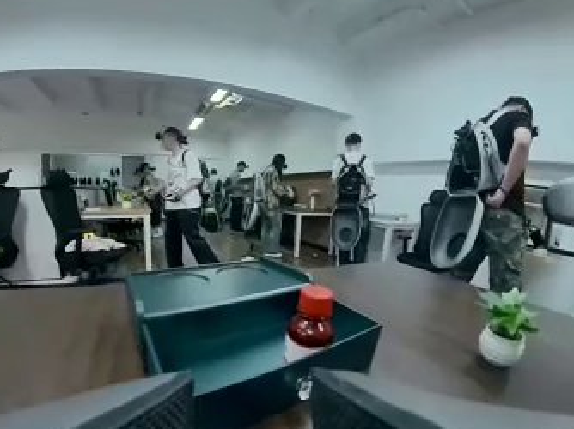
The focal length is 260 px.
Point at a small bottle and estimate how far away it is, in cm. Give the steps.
Location: (310, 330)
Endpoints: (309, 285), (309, 352)
Span in pixels = 352 - 285 = 67 px
Real span ~ 6.4 cm
Depth = focal length * real span / span in pixels = 260 * 6.4 / 67 = 24.8 cm
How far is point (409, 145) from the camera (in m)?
2.695
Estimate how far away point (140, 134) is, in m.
4.843
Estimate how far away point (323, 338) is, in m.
0.231
